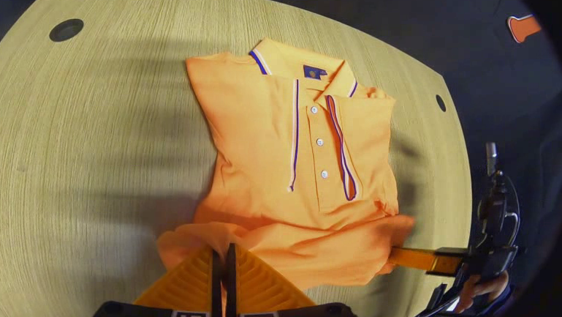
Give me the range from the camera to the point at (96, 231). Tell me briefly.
About 17.0 cm from the camera.

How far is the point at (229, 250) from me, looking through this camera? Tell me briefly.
13.4 cm from the camera.

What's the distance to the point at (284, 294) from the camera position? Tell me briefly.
Estimated at 9.2 cm.

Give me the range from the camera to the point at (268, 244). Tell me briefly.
Looks like 22.3 cm.

